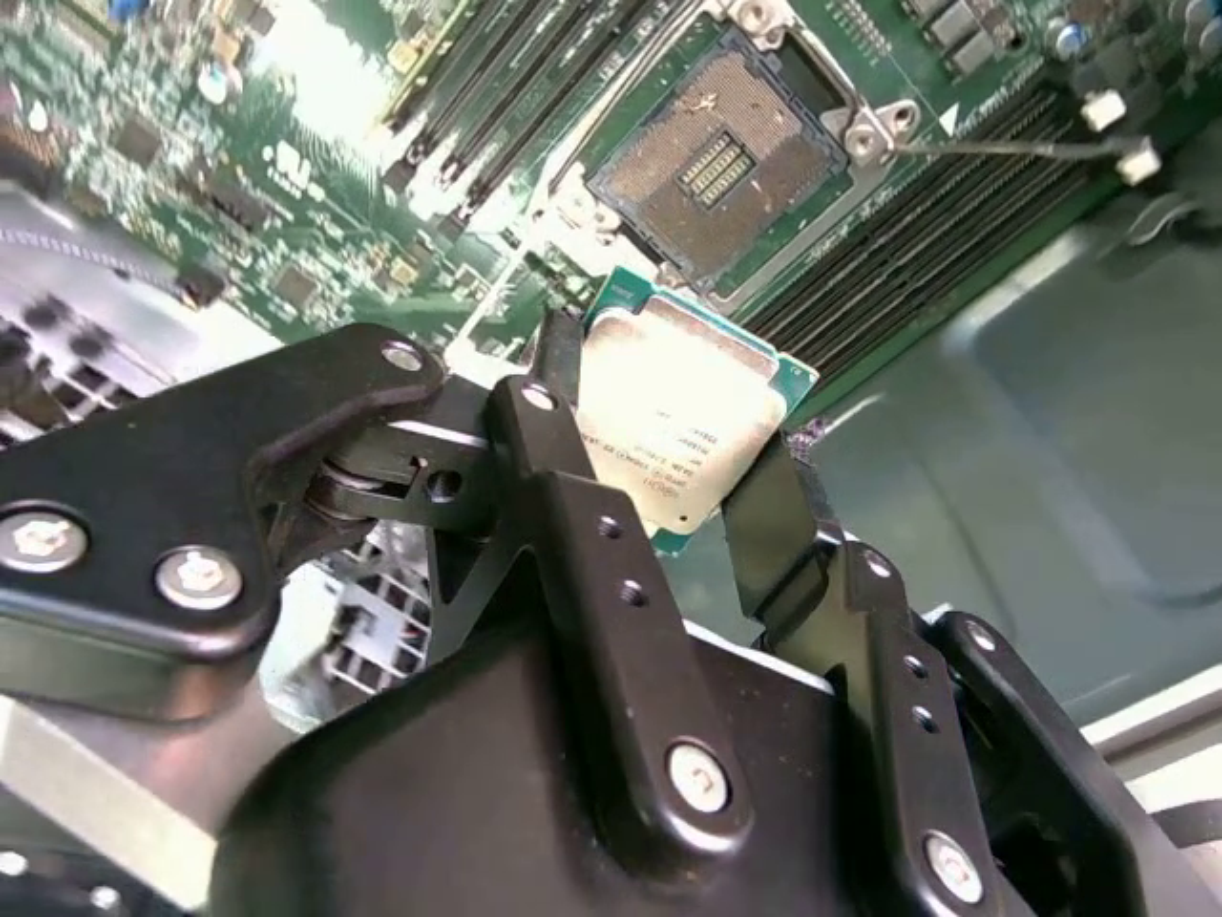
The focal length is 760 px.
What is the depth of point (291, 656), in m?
0.231
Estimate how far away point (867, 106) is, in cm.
20.8
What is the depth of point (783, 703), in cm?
8.5
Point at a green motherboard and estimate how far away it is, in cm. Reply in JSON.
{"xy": [440, 170], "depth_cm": 22.3}
